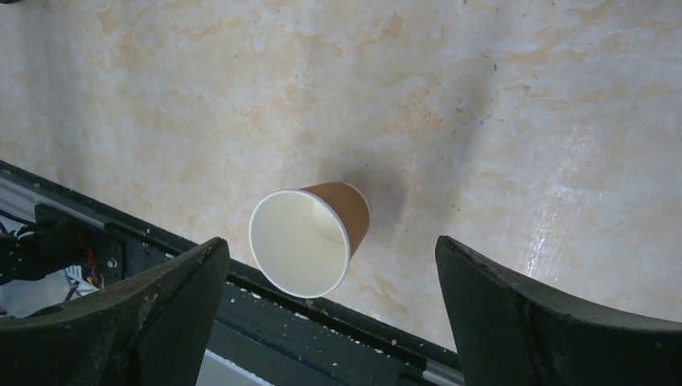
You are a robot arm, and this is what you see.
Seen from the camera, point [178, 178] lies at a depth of 42.6 cm.
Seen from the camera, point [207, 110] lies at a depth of 38.3 cm.
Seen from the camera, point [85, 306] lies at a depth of 7.6 cm.
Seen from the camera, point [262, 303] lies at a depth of 41.8 cm.
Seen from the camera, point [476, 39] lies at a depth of 26.6 cm.
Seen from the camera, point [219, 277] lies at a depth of 13.7 cm.
